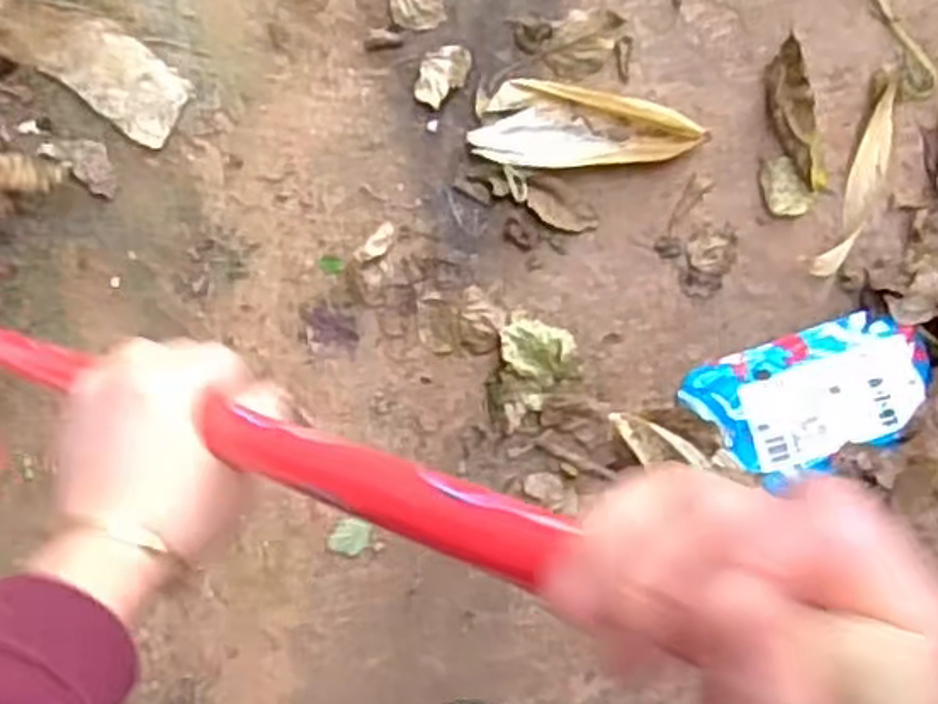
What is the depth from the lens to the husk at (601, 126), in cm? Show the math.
Opposite edges: (484, 109), (707, 138)
Real span across the line of sight ~ 20.2 cm
Span in pixels = sqrt((707 - 484)**2 + (138 - 109)**2) = 225 px
Focal length ~ 1030 px
Distance = focal length * real span / span in pixels = 1030 * 20.2 / 225 = 92.5 cm
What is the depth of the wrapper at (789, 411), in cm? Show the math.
Opposite edges: (693, 414), (922, 332)
Real span across the line of sight ~ 22.0 cm
Span in pixels = sqrt((922 - 693)**2 + (414 - 332)**2) = 243 px
Distance = focal length * real span / span in pixels = 1030 * 22.0 / 243 = 93.3 cm
